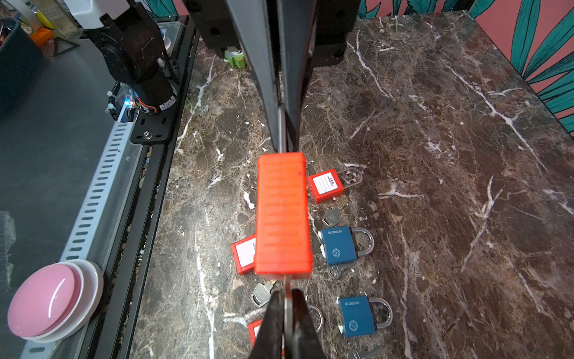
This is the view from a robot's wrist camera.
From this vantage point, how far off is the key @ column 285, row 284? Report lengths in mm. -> About 82 mm
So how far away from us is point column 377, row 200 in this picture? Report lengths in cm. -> About 31.6 cm
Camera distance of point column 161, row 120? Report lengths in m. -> About 0.385 m
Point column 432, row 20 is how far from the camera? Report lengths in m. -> About 0.520 m
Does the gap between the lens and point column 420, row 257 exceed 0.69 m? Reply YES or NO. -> NO
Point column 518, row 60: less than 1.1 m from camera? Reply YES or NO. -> YES
